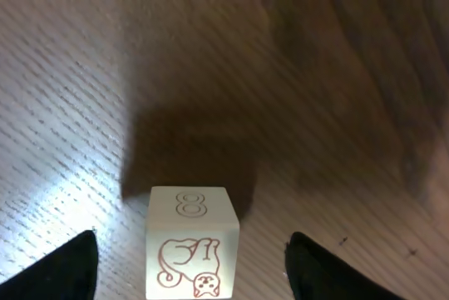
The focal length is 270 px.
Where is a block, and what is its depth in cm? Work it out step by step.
Pixel: (193, 228)
Edges: (146, 242), (237, 242)
Size in pixels = 237 − 146 = 91 px
Actual size ≈ 2.8 cm
Distance from the camera = focal length × actual size ÷ size in pixels = 270 × 2.8 ÷ 91 = 8.3 cm
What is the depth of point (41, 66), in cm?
9.4
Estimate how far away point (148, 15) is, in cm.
9.1
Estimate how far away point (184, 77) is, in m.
0.098
